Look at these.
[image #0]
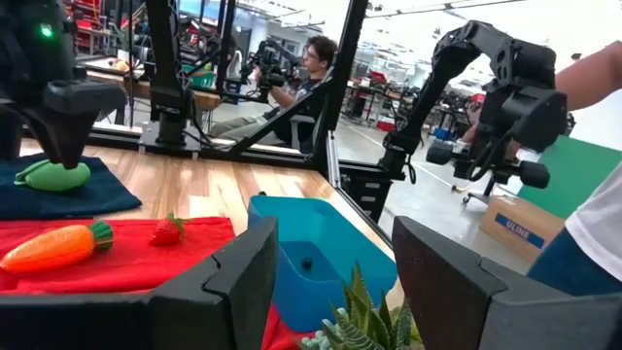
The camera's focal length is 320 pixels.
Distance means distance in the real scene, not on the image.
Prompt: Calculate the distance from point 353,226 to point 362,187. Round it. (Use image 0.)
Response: 49cm

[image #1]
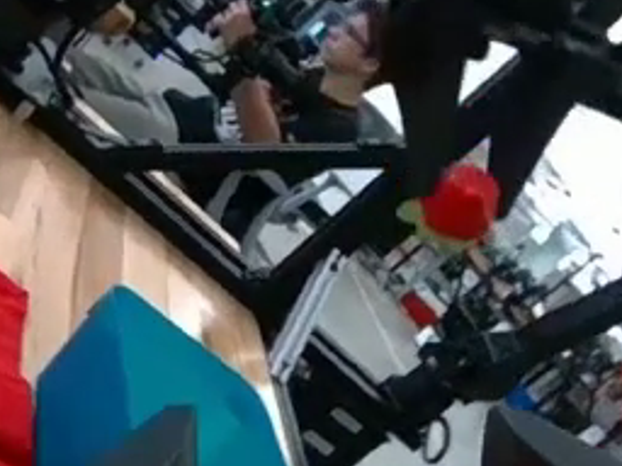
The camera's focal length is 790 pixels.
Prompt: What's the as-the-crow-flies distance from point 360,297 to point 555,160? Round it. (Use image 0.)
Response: 371cm

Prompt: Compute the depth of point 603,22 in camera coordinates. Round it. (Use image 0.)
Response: 313cm

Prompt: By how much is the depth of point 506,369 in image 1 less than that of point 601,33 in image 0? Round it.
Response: 223cm

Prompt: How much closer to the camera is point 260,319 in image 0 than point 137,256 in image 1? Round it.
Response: 61cm

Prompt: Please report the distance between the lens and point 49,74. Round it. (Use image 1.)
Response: 72cm

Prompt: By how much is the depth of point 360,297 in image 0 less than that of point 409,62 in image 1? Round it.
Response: 14cm

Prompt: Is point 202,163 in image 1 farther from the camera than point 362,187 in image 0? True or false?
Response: false

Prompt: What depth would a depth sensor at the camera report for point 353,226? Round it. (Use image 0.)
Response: 42cm

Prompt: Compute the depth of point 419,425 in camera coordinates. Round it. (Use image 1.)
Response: 96cm

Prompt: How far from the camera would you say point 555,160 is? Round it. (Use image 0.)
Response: 306cm

